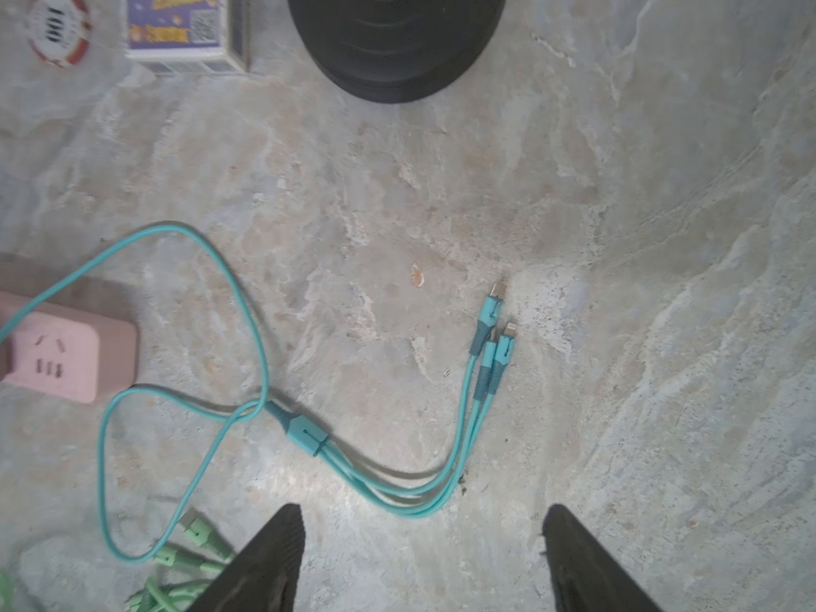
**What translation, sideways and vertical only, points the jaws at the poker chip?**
21.9 centimetres left and 14.5 centimetres up

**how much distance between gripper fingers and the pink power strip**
approximately 23.3 centimetres

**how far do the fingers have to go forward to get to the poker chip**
approximately 19.6 centimetres

